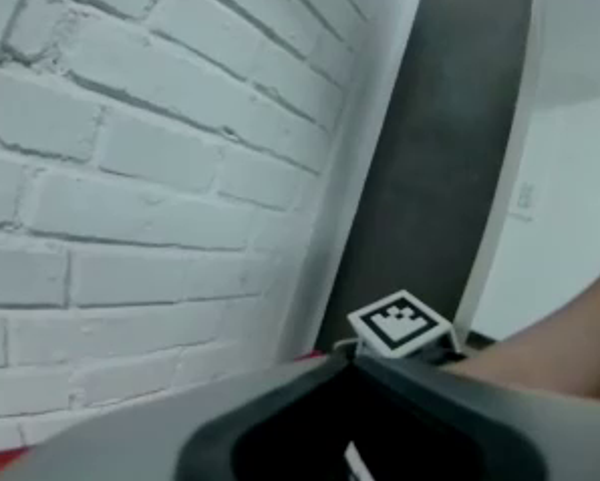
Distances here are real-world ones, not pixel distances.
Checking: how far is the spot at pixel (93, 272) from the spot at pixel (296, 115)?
~28.7 cm

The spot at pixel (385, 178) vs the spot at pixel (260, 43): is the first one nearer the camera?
No

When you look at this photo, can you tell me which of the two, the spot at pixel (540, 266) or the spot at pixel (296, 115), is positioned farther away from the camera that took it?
The spot at pixel (540, 266)

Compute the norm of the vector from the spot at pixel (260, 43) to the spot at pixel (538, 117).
~288.3 cm

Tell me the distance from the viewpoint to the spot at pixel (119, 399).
~31.4 cm

